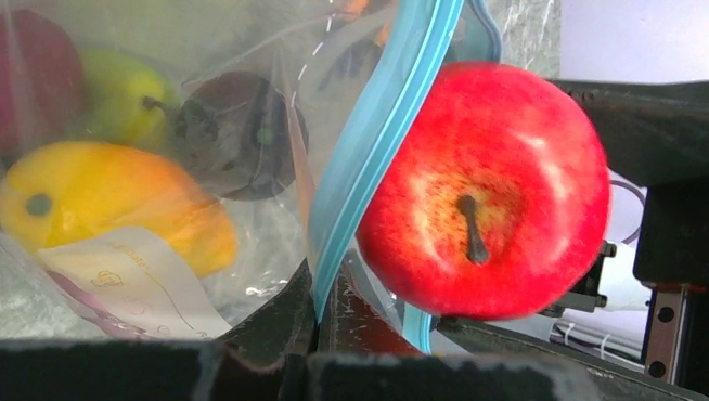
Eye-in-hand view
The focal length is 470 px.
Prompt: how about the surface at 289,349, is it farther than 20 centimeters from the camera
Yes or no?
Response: No.

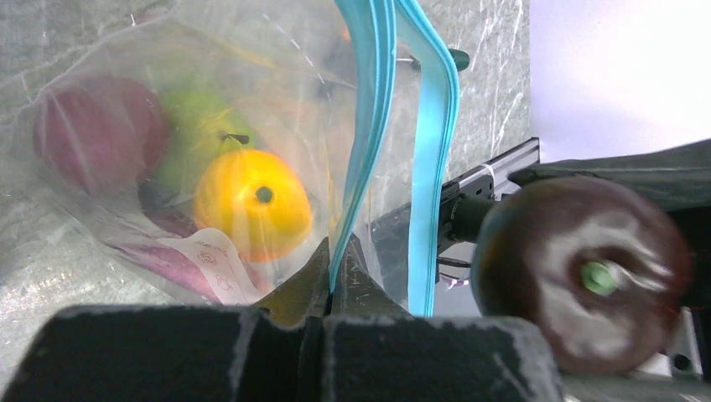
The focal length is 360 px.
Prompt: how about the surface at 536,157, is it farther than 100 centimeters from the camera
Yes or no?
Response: No.

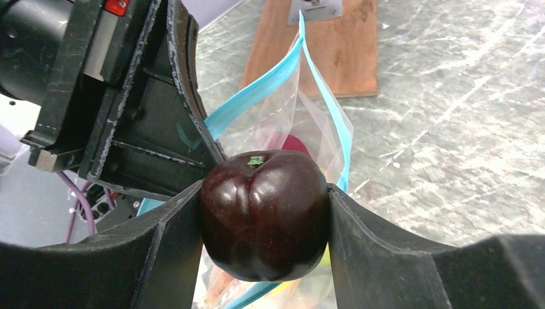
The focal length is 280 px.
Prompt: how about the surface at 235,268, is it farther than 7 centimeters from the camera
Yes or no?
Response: Yes.

